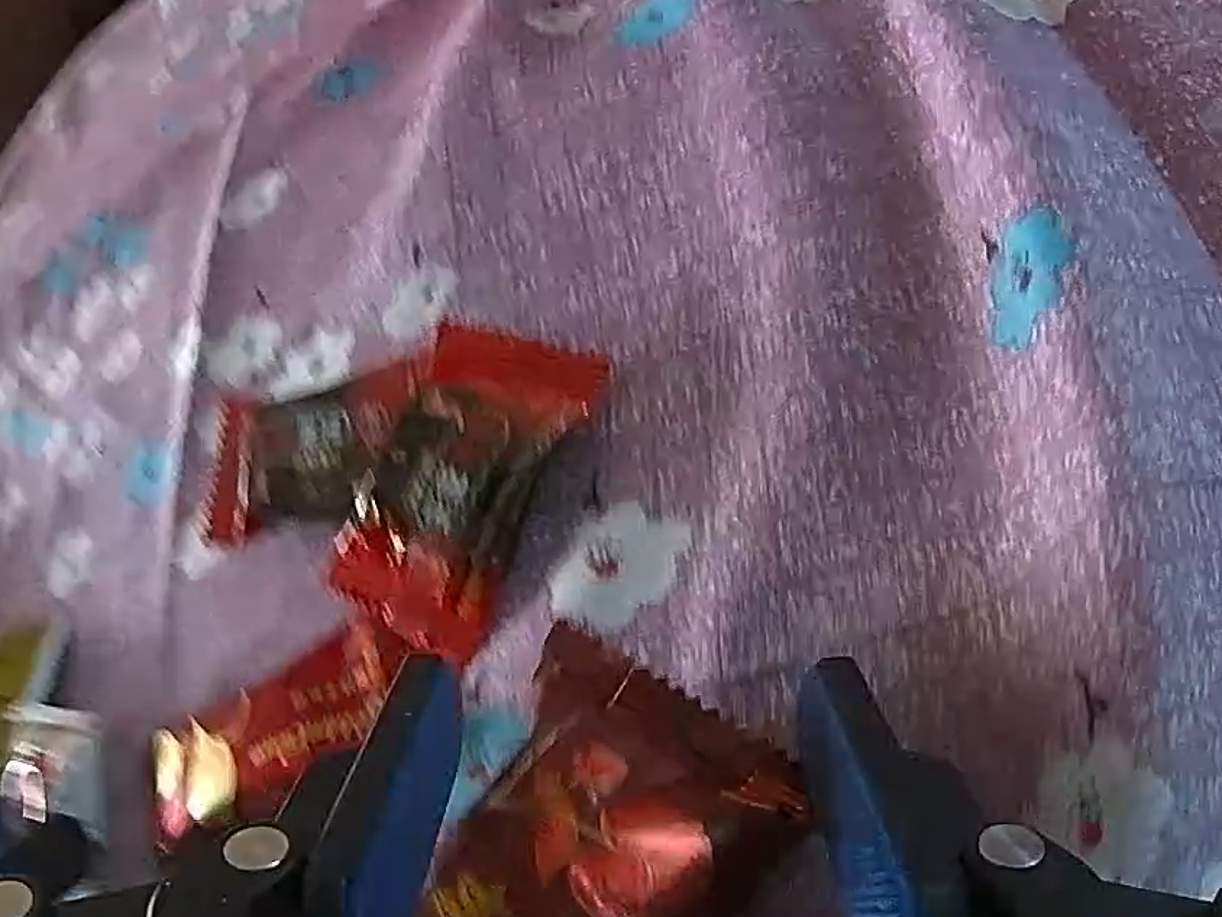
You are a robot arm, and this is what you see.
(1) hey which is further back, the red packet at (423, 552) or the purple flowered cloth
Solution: The red packet
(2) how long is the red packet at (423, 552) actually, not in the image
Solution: 0.060 m
